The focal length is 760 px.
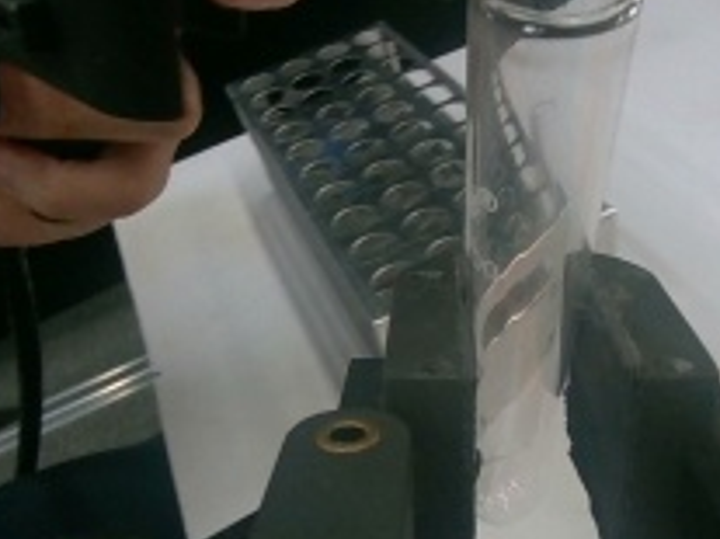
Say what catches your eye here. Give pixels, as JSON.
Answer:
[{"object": "clear glass test tube", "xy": [547, 172]}]

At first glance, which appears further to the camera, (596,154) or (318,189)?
(318,189)

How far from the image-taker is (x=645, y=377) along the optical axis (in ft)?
0.235

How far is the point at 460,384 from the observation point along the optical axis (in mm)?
74

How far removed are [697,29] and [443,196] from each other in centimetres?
30.8

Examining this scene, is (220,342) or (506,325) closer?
(506,325)

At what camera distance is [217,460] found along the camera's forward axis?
342 mm

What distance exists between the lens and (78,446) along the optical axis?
1.330m

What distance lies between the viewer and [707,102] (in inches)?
17.34

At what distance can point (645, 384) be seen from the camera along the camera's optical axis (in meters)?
0.071

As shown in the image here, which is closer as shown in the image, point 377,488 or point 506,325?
point 377,488

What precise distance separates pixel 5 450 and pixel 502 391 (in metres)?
1.462

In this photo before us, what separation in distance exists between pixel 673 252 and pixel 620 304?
295 mm

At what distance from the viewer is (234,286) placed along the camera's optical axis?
0.433 m

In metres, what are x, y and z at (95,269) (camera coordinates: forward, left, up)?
(1.462, 0.474, -0.004)

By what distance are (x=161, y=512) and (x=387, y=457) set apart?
0.357 m

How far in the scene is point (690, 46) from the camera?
19.37 inches

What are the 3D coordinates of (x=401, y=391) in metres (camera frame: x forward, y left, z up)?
(0.076, -0.004, -0.012)
